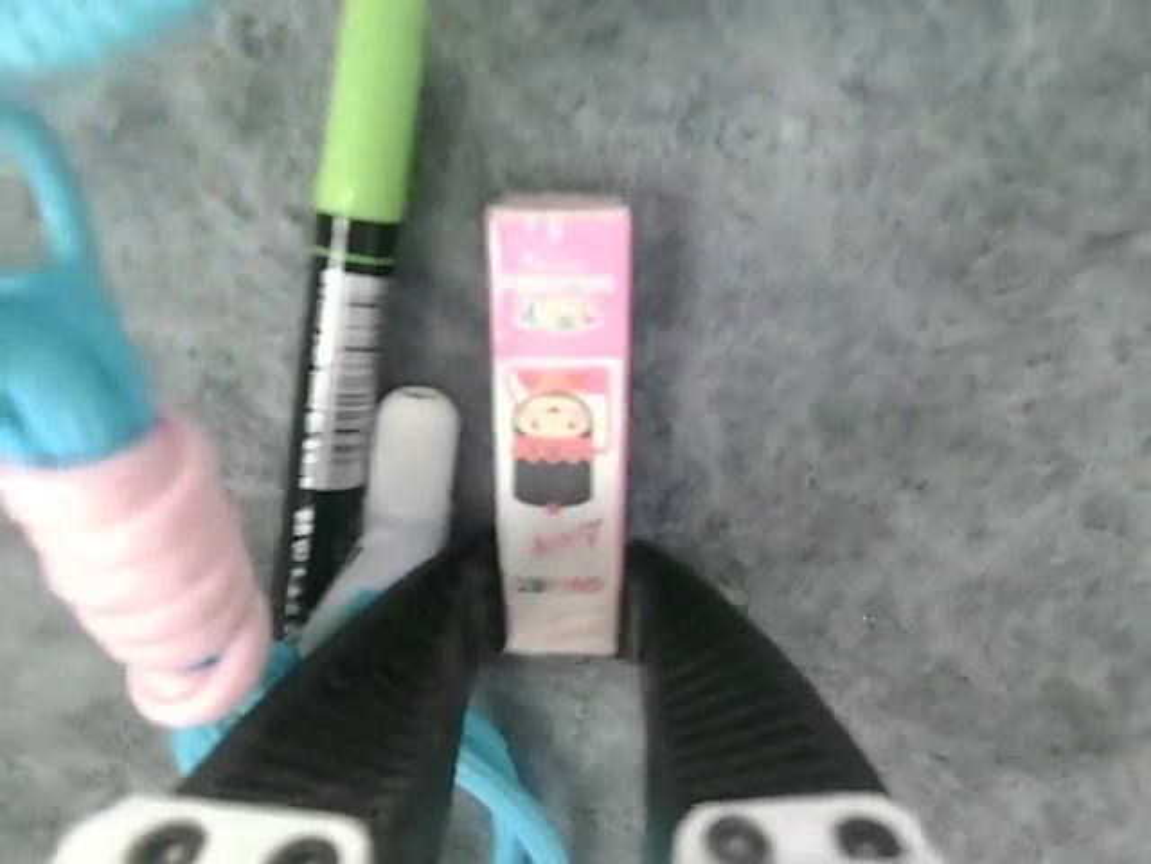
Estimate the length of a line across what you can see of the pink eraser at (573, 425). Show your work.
True size ≈ 1.6 cm
Edges: (495, 425), (626, 425)
Size in pixels = 626 − 495 = 131 px
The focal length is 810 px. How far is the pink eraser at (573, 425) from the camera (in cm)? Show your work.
Depth = focal length × true size / size in pixels = 810 × 1.6 / 131 = 9.9 cm
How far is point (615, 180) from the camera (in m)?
0.105
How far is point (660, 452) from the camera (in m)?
0.117
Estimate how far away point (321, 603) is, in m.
0.111
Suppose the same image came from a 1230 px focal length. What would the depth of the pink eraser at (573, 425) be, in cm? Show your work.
Depth = focal length × true size / size in pixels = 1230 × 1.6 / 131 = 15.0 cm
